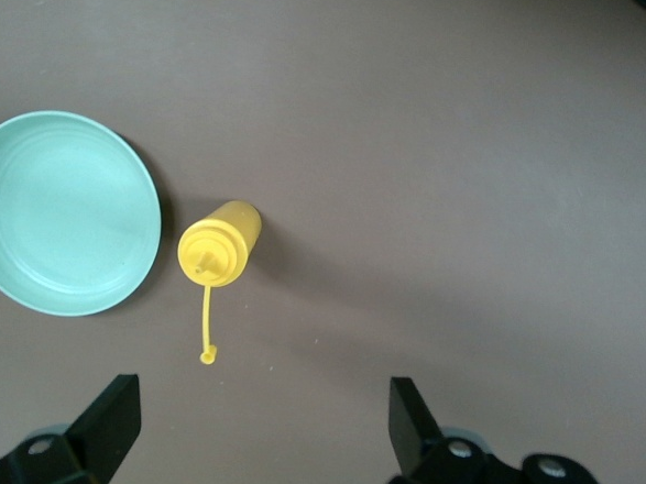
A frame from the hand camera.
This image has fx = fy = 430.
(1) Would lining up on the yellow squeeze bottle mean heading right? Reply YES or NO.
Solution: NO.
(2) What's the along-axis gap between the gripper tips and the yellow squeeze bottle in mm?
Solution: 118
